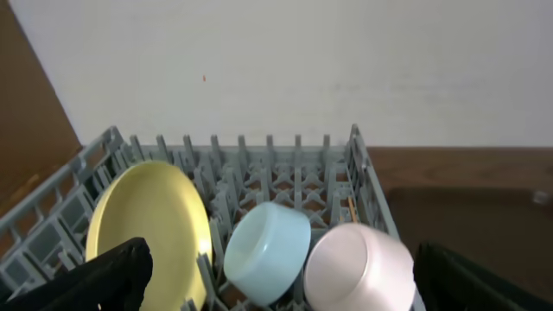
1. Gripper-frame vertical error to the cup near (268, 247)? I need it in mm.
down by 135 mm
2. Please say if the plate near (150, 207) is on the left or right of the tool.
left
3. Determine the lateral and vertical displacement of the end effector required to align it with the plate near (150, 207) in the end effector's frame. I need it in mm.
left by 145 mm, down by 120 mm
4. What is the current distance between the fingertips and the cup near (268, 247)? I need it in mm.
196 mm
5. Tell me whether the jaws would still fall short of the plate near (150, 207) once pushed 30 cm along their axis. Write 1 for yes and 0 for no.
0
